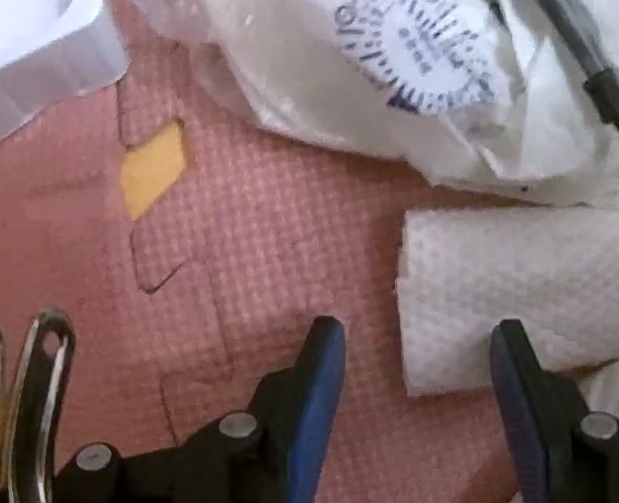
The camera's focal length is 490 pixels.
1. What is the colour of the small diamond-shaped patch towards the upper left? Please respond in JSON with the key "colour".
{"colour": "yellow"}
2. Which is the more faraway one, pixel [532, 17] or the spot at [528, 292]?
The spot at [528, 292]
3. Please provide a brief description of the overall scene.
The tips of a two-fingered gripper are positioned above a pinkish, textured surface with interlocking seams and a small yellow diamond-shaped patch. A folded white paper towel lies on the right, and a crumpled, pale bag bearing a round printed design lies at the top. Part of a white object is visible in the upper left corner, and a shiny metal loop appears at the lower left.
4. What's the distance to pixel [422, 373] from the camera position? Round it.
12 centimeters
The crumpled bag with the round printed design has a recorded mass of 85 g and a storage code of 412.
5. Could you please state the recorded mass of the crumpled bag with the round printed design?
The recorded mass is 85 g.
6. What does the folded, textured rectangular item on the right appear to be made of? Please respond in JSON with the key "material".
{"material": "paper"}
